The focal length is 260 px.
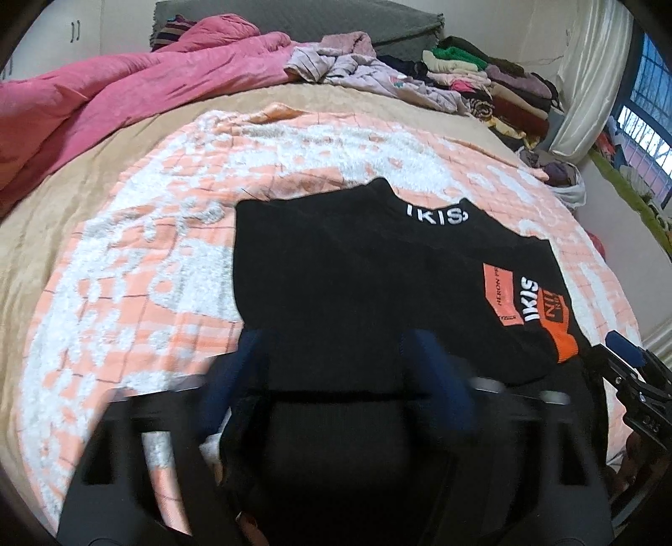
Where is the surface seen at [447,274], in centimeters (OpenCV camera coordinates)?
(10.1, 0.6, 21.9)

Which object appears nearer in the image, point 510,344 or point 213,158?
point 510,344

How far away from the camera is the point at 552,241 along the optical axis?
13.17 inches

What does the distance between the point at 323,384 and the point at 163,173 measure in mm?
324

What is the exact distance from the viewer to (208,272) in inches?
7.57

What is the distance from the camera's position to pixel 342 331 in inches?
6.08

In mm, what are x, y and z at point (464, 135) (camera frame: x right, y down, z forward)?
(375, -385, 613)

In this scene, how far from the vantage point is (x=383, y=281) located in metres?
0.192

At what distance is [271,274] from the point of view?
179 mm

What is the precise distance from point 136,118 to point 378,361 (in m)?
0.724

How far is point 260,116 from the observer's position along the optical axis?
38.9 centimetres

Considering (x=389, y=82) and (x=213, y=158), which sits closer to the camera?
(x=213, y=158)

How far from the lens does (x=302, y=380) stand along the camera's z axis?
13.8 cm

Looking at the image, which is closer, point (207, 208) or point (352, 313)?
point (352, 313)

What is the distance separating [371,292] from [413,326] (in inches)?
1.50

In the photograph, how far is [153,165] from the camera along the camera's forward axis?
0.283 m

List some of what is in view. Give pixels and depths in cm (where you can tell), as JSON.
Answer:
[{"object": "peach-and-white blanket", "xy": [139, 269], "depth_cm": 17.9}, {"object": "orange cuff", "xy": [563, 345]}, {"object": "black sweater", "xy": [357, 286], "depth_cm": 17.9}]

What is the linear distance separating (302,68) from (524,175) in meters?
0.748
